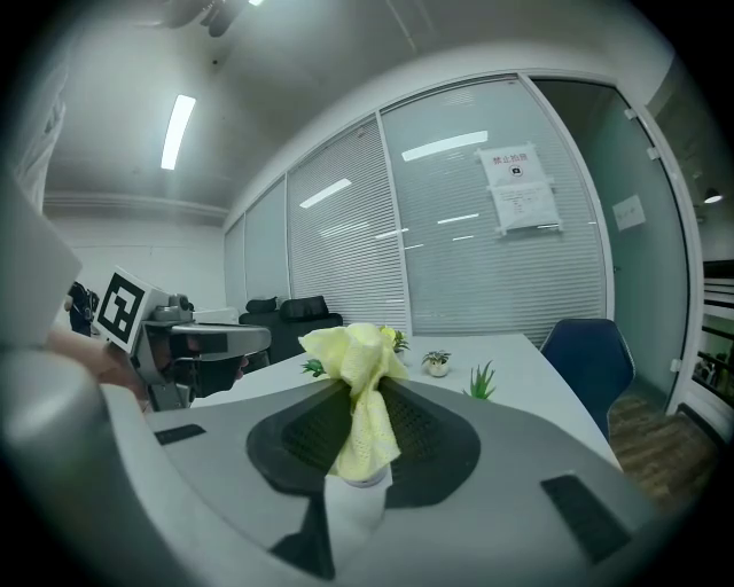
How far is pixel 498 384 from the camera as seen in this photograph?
1.197 ft

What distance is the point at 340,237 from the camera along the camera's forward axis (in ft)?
4.062

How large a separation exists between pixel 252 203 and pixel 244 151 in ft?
2.569

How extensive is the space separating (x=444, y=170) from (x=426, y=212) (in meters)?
0.282

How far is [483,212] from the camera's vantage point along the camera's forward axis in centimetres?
74.7

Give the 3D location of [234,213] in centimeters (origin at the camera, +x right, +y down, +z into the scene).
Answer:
(-230.6, -139.1, 248.1)

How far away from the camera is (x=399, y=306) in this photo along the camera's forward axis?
1.018m

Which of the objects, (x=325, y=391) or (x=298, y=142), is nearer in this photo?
(x=325, y=391)

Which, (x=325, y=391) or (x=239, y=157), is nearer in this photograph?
(x=325, y=391)

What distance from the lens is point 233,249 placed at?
250.6 centimetres

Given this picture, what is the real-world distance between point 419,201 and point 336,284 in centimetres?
79.2

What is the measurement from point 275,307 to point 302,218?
3.051 ft

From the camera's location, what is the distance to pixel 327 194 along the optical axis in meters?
1.300

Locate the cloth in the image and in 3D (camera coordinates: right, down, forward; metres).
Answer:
(360, 377), at (-0.003, 0.048, 0.092)

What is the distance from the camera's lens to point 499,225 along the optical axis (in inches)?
28.00

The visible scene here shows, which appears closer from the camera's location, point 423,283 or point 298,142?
point 423,283

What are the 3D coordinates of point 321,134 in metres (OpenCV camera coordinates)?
(-0.420, -1.526, 1.305)

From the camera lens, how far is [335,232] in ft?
4.138
